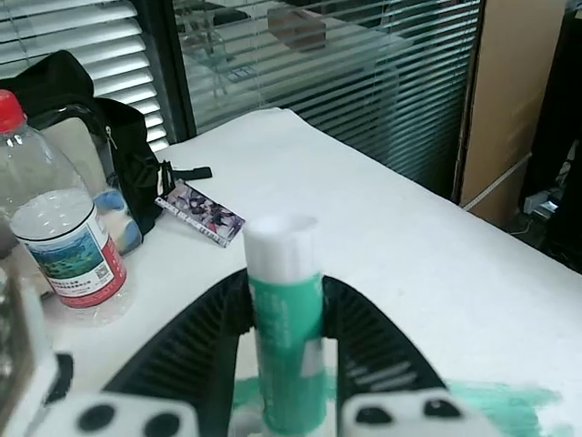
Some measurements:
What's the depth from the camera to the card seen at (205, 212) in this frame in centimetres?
49.8cm
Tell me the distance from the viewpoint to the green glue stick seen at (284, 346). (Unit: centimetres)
12.8cm
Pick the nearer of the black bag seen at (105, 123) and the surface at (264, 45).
The black bag seen at (105, 123)
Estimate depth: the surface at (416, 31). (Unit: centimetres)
90.4cm
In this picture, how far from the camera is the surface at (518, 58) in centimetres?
103.1cm
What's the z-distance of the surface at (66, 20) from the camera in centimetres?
50.6cm
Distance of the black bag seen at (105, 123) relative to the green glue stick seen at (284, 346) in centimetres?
34.8cm
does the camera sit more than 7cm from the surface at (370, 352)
Yes
